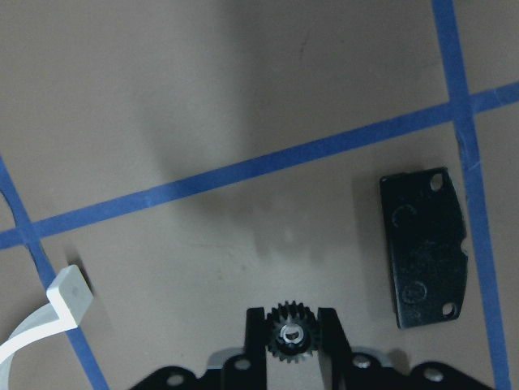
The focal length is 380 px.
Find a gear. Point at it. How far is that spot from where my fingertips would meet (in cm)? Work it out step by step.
Where the fingertips would meet: pixel (290, 331), depth ≈ 16.0 cm
Gear: pixel (294, 336), depth ≈ 15.4 cm
Forward = object depth - fingertip depth = 15.4 - 16.0 = -0.6 cm
Right of the fingertips ≈ 0.1 cm
Down from the fingertips ≈ 0.0 cm
Total distance = √(forward² + right² + down²) = √((-0.6)² + 0.1² + 0.0²) = 0.6 cm
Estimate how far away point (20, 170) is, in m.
0.200
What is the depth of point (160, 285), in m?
0.217
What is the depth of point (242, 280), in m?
0.216
